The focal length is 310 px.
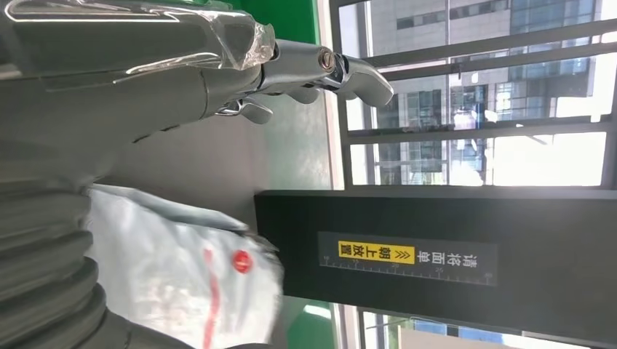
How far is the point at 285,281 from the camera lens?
40.6cm
